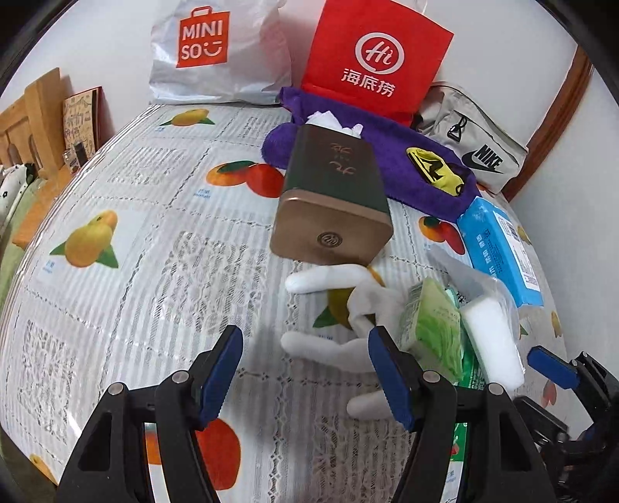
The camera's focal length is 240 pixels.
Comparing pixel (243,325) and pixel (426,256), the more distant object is pixel (426,256).
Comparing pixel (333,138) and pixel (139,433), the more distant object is pixel (333,138).
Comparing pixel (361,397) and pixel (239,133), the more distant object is pixel (239,133).
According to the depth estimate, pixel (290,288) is 171 millimeters from the camera.
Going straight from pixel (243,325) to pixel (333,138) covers 175 millimeters.
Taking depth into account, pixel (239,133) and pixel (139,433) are 326 millimeters apart.
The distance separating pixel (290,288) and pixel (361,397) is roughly 91 millimeters.
